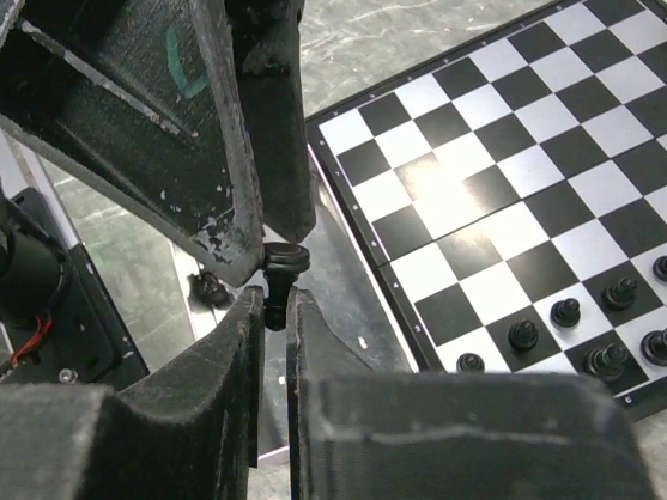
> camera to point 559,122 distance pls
366mm
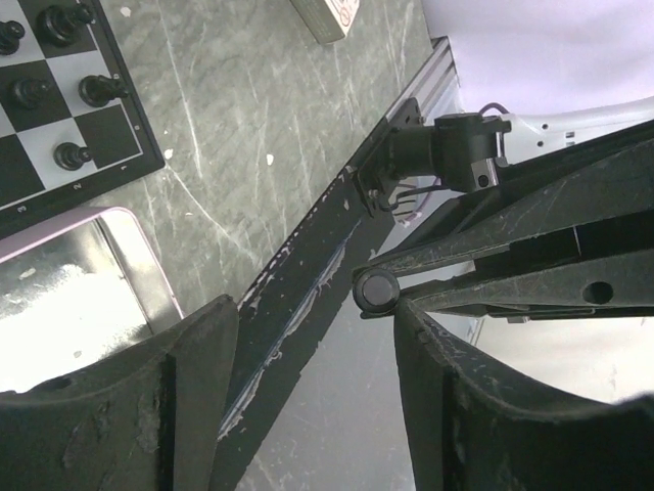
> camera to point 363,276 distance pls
157mm
